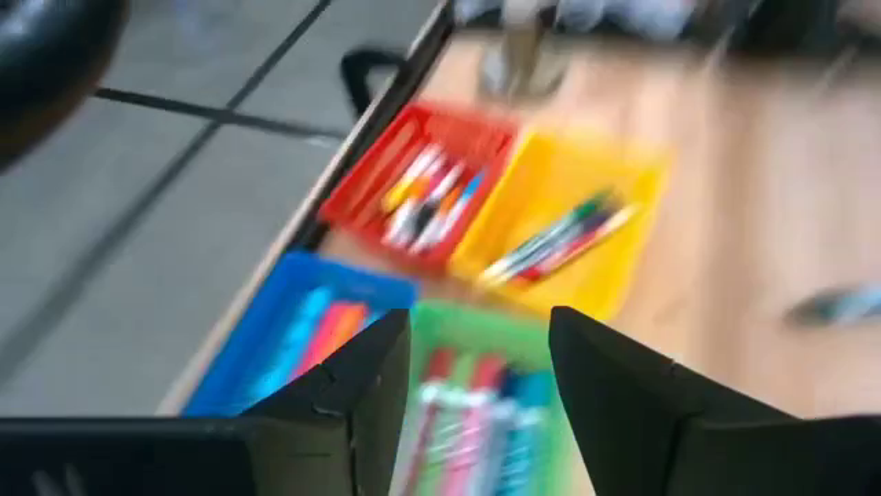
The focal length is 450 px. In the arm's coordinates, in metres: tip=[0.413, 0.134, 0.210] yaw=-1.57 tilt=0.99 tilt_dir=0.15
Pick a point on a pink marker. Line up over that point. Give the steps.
Pink marker: at (487, 378)
Spot straight below the gripper: (534, 476)
Gap right in the image: about -0.024 m
Gap up in the image: about 0.061 m
Image right, in the arm's axes = (cos(yaw), sin(yaw)) = (cos(-1.57), sin(-1.57)) = (0.001, -1.000)
Image up, in the arm's axes = (-sin(yaw), cos(yaw)) = (1.000, 0.001)
Move = gap right * image right + gap up * image up = -0.024 * (0.001, -1.000) + 0.061 * (1.000, 0.001) = (0.061, 0.024) m
Target = tip + move = (0.413, 0.134) + (0.061, 0.024) = (0.474, 0.158) m
Distance to move = sqrt(0.061^2 + 0.024^2) = 0.066 m
Lined up already (within 0.02 m)? 0.066 >= 0.02, so no
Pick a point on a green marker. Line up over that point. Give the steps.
Green marker: at (592, 205)
Spot straight below the gripper: (534, 476)
Gap right in the image: about 0.072 m
Gap up in the image: about 0.205 m
Image right, in the arm's axes = (cos(yaw), sin(yaw)) = (cos(-1.57), sin(-1.57)) = (0.001, -1.000)
Image up, in the arm's axes = (-sin(yaw), cos(yaw)) = (1.000, 0.001)
Move = gap right * image right + gap up * image up = 0.072 * (0.001, -1.000) + 0.205 * (1.000, 0.001) = (0.205, -0.072) m
Target = tip + move = (0.413, 0.134) + (0.205, -0.072) = (0.618, 0.062) m
Distance to move = sqrt(0.205^2 + (-0.072)^2) = 0.217 m
Lined up already (within 0.02 m)? 0.217 >= 0.02, so no
